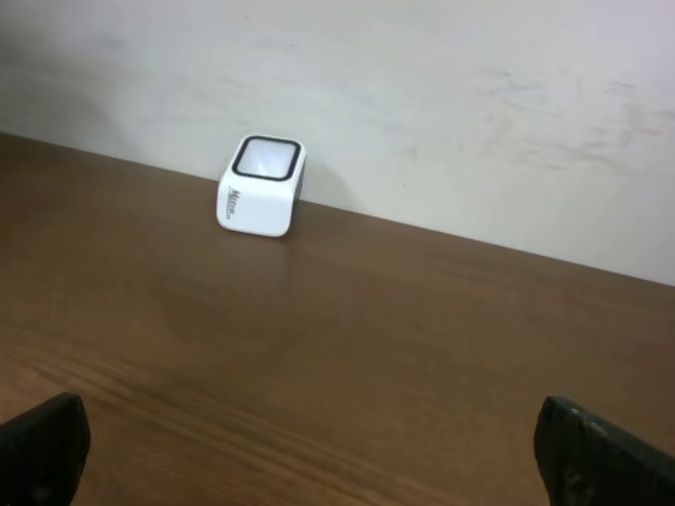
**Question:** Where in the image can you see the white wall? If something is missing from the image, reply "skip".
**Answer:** [498, 114]

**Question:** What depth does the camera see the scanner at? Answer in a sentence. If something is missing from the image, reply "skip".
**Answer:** The scanner is at a depth of 52.7 cm.

